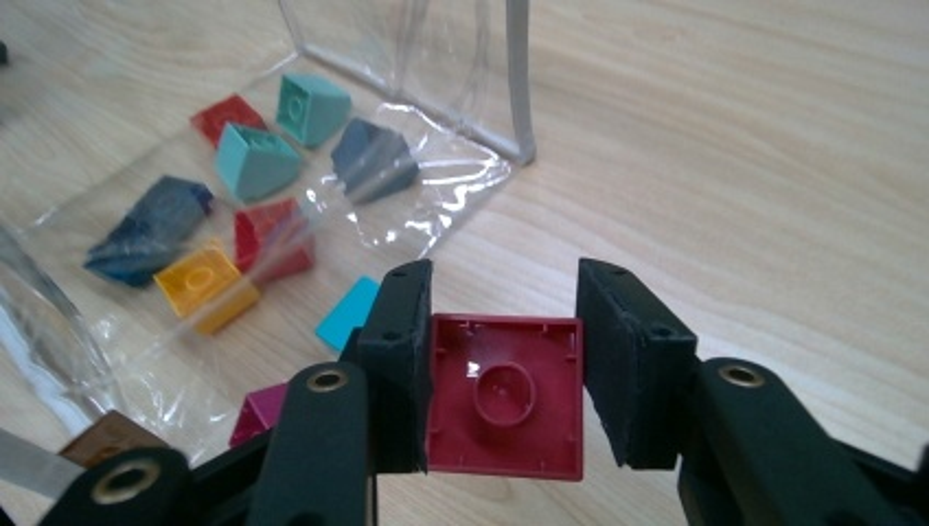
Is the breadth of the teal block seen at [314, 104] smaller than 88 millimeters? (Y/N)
Y
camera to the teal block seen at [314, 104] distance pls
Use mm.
271 millimeters
